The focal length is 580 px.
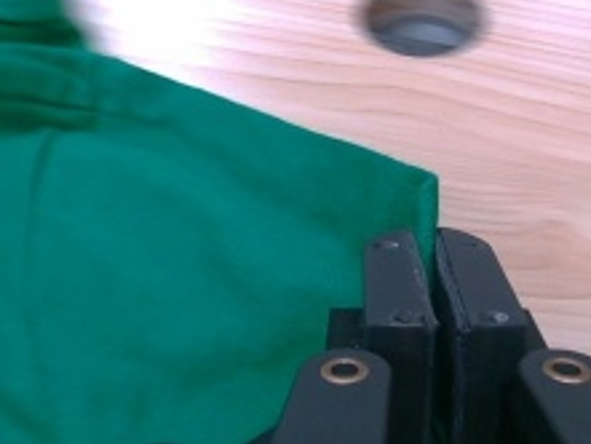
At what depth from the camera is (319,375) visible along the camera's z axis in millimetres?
69

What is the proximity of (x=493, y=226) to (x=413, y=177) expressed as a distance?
2.8 cm

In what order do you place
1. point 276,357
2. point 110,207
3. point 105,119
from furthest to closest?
point 105,119
point 110,207
point 276,357

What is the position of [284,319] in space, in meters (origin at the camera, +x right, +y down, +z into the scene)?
(-0.002, 0.025, 0.150)

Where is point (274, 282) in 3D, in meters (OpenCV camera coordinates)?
(-0.005, 0.016, 0.160)

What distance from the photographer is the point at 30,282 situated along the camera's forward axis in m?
0.172

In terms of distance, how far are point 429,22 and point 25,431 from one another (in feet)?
0.610

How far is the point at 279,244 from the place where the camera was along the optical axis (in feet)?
0.549

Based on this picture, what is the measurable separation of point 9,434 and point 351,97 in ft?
0.454

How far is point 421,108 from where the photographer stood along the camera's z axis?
0.195 metres

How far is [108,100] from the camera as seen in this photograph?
0.681ft

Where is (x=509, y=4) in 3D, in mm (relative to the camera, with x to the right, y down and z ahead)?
(84, -86, 222)

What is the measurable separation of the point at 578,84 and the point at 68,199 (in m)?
0.173

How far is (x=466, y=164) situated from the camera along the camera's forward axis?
179 millimetres

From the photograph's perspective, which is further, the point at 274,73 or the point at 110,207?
the point at 274,73

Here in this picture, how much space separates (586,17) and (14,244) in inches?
8.41

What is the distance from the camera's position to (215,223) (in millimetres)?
175

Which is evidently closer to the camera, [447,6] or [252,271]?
[252,271]

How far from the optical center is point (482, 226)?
16.5 cm

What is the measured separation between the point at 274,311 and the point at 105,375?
0.140ft

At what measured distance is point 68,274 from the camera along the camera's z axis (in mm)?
172

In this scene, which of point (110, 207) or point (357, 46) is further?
point (357, 46)

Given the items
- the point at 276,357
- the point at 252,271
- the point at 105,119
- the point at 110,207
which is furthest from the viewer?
the point at 105,119
